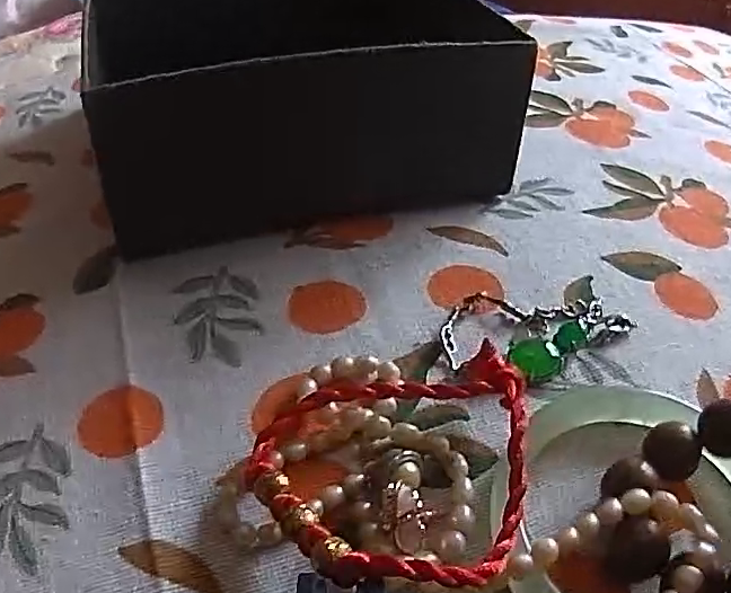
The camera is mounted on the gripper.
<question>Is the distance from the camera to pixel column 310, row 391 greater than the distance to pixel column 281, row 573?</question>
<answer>Yes</answer>
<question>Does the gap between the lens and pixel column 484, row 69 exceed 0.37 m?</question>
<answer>No</answer>
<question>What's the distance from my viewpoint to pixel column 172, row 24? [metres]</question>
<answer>0.262 m</answer>
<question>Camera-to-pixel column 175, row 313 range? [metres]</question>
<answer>0.180 m</answer>
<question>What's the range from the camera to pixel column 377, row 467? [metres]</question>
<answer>0.138 m</answer>
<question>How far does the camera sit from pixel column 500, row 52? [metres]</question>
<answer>0.189 m</answer>
